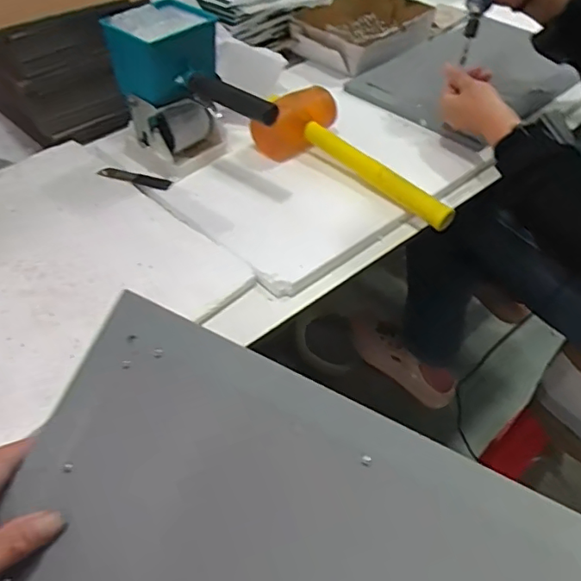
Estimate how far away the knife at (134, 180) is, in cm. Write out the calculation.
Edges: (100, 170), (170, 186)
Real span parallel to the image plane ~ 9.0 cm
Span in the image = sqrt((170 - 100)**2 + (186 - 170)**2) = 72 px
Focal length ~ 580 px
Distance = focal length * real span / span in the image = 580 * 9.0 / 72 = 72.5 cm
